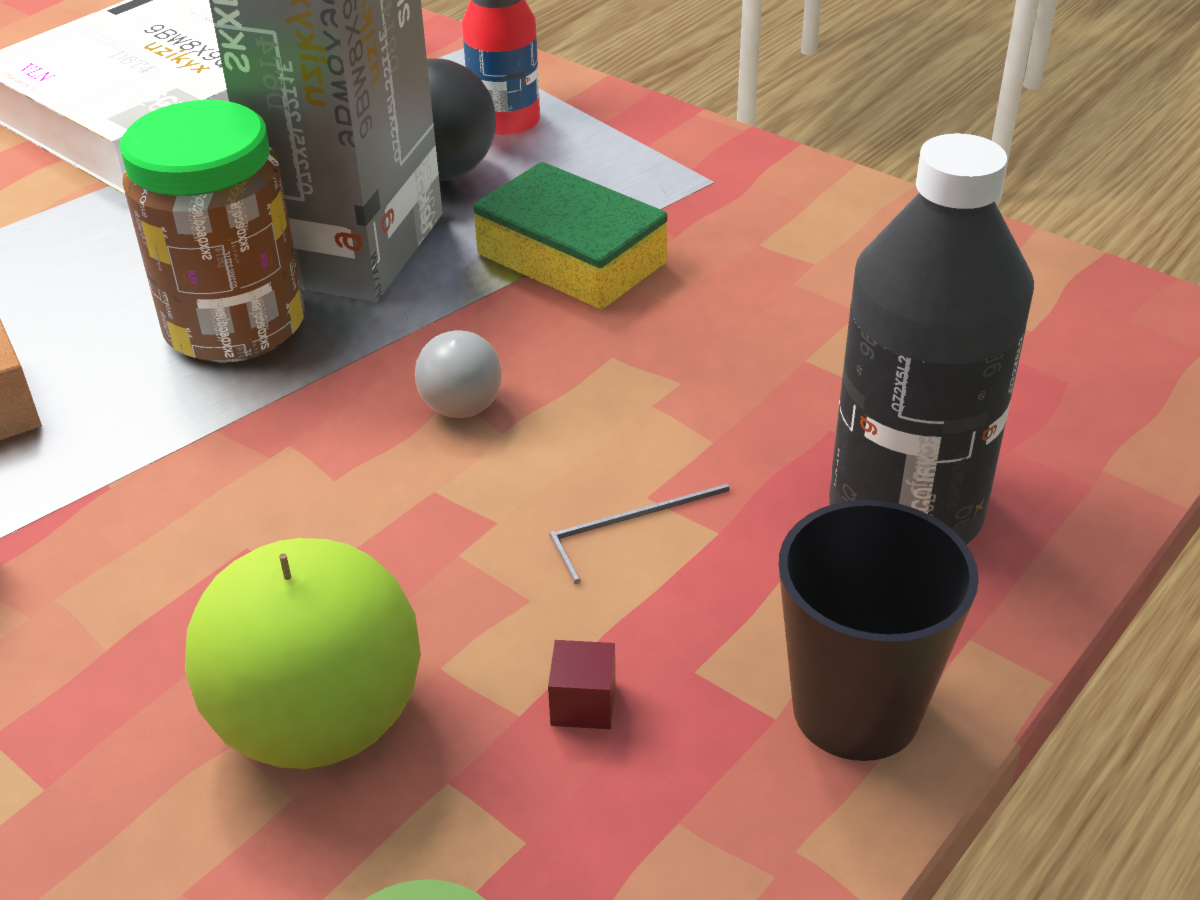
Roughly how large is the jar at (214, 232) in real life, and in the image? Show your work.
True size: about 12.1 cm
Edge pixels: (182, 102), (246, 358)
Size in the image = sqrt((246 - 182)^2 + (358 - 102)^2) = 264 px
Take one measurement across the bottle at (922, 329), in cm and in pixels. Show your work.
True size: about 6.4 cm
Edge pixels: (850, 314), (1020, 350)
Size in the image = sqrt((1020 - 850)^2 + (350 - 314)^2) = 174 px
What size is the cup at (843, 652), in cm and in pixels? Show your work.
True size: about 9.0 cm
Edge pixels: (807, 736), (906, 506)
Size in the image = sqrt((906 - 807)^2 + (736 - 506)^2) = 250 px
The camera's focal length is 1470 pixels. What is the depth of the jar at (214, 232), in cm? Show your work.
Depth = focal length * true size / size in the image = 1470 * 12.1 / 264 = 67.4 cm
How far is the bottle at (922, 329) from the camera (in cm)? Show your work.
Depth = focal length * true size / size in the image = 1470 * 6.4 / 174 = 54.1 cm
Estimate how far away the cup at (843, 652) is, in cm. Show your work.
Depth = focal length * true size / size in the image = 1470 * 9.0 / 250 = 52.9 cm
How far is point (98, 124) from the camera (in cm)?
82.4
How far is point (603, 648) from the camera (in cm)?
54.1
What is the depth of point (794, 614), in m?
0.491
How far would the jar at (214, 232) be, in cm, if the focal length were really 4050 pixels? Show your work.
Depth = focal length * true size / size in the image = 4050 * 12.1 / 264 = 185.6 cm
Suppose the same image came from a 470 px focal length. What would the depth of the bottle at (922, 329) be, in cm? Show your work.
Depth = focal length * true size / size in the image = 470 * 6.4 / 174 = 17.3 cm
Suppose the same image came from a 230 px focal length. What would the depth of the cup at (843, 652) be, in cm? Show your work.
Depth = focal length * true size / size in the image = 230 * 9.0 / 250 = 8.3 cm
